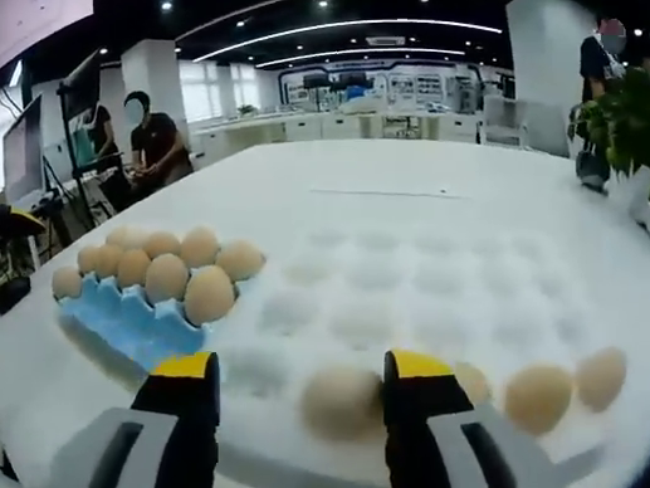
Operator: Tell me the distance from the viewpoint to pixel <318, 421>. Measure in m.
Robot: The camera is 0.10m from pixel <318, 421>.
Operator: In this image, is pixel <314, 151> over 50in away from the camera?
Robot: No
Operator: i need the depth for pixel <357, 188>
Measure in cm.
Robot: About 47cm from the camera.
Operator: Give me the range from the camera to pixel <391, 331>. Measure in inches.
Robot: It's roughly 6in from the lens.
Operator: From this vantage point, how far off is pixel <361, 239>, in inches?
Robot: 10in from the camera.
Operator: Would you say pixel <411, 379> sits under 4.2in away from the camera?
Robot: Yes
